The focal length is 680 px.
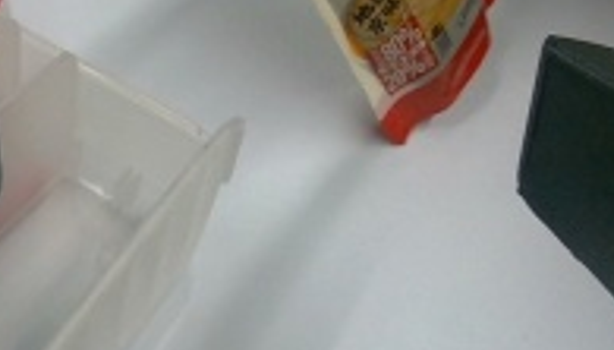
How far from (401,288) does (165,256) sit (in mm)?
108

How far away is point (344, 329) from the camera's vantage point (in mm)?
237

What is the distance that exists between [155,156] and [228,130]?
0.067m

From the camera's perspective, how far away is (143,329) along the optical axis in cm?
21.1

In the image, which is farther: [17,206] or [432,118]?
[432,118]

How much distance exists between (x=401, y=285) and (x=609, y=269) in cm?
16.4

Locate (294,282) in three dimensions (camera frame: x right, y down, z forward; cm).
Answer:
(-0.5, 3.6, 24.3)

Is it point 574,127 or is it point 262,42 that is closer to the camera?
point 574,127

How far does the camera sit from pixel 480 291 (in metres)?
0.259

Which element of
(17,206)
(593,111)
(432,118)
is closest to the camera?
(593,111)

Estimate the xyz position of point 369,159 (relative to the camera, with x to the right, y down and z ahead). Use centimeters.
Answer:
(2.4, -0.7, 28.4)

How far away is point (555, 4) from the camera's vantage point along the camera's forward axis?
381 mm

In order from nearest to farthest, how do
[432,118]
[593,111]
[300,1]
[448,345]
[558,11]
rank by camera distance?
1. [593,111]
2. [448,345]
3. [432,118]
4. [300,1]
5. [558,11]

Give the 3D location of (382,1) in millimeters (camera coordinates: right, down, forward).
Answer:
(29, -67, 262)

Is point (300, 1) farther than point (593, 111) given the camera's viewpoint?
Yes

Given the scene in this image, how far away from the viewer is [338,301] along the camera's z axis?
24.3 centimetres

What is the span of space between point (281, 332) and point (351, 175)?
0.243 ft

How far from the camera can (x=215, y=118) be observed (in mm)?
275

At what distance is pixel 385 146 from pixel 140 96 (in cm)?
11.9

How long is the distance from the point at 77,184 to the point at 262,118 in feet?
0.268

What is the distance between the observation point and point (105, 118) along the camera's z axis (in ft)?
0.703

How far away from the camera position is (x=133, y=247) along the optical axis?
13.4 centimetres

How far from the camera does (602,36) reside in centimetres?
37.2
